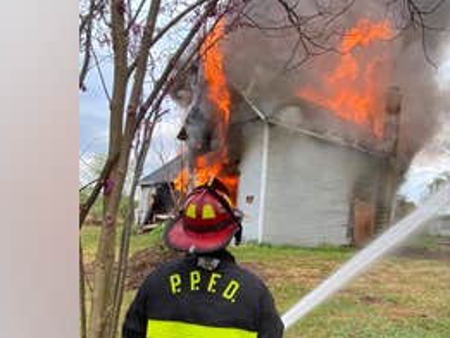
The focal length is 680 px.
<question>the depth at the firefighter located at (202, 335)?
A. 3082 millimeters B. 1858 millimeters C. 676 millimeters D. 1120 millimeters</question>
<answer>A</answer>
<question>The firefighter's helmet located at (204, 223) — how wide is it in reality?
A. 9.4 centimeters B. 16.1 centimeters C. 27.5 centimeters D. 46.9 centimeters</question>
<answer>C</answer>
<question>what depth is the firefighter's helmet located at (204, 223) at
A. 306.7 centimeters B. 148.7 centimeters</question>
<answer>A</answer>
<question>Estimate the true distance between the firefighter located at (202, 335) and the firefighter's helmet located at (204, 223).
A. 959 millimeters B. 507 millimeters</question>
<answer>B</answer>
